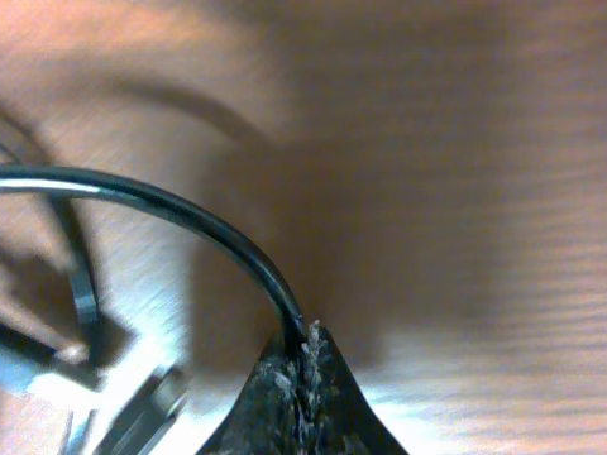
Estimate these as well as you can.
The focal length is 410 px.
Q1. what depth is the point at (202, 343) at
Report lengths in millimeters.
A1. 102

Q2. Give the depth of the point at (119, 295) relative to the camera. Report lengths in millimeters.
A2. 101

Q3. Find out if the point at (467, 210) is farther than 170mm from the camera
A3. no

